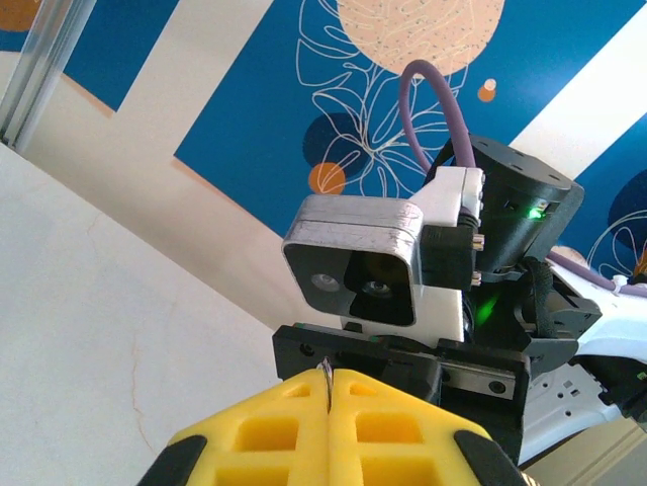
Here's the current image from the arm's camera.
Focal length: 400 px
Looking at this photo, what's the depth of the spot at pixel (177, 425)?
(A) 27 cm
(B) 9 cm
(C) 45 cm
(D) 16 cm
=> C
Could you tell me how far apart the spot at pixel (384, 312) and the spot at pixel (339, 216) really are?
(A) 1 cm
(B) 2 cm
(C) 4 cm
(D) 6 cm
=> C
What distance is the spot at pixel (384, 312) from the camera at?
(A) 14 cm
(B) 26 cm
=> A
For the spot at pixel (130, 443) and the spot at pixel (487, 210), which is farther from the camera?
(A) the spot at pixel (130, 443)
(B) the spot at pixel (487, 210)
=> A
So how far away from us is the spot at pixel (151, 308) in this picture?
(A) 560 cm
(B) 56 cm
(C) 120 cm
(D) 260 cm
=> B
By what amount is the spot at pixel (39, 315) deeper than the spot at pixel (339, 216)?
(A) 32 cm
(B) 59 cm
=> A
what's the real distance the spot at pixel (487, 210) to the spot at pixel (151, 308)
(A) 24 cm
(B) 50 cm
=> B
